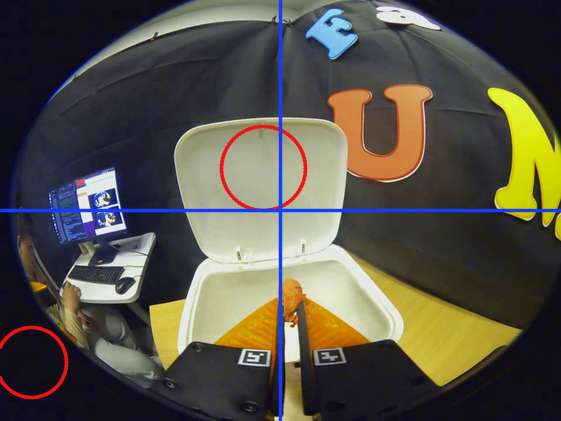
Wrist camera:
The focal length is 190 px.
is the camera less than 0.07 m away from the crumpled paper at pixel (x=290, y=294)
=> no
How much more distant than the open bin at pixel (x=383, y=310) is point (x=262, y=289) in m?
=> Something like 0.123 m.
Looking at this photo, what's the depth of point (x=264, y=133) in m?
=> Around 0.180 m.
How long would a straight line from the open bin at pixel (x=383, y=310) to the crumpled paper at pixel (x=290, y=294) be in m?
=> approx 0.102 m
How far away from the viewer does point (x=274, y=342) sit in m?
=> 0.077 m, roughly.
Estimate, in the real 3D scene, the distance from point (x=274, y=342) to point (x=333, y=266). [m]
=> Somewhere around 0.185 m.
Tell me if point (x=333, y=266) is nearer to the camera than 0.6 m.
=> yes
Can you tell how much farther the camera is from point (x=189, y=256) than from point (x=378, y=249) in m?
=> Point (x=189, y=256) is farther by 0.479 m.
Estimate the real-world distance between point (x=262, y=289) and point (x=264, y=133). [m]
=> ~0.242 m
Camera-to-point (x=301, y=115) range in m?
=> Roughly 0.557 m.
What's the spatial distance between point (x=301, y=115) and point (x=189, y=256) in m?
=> approx 0.981 m
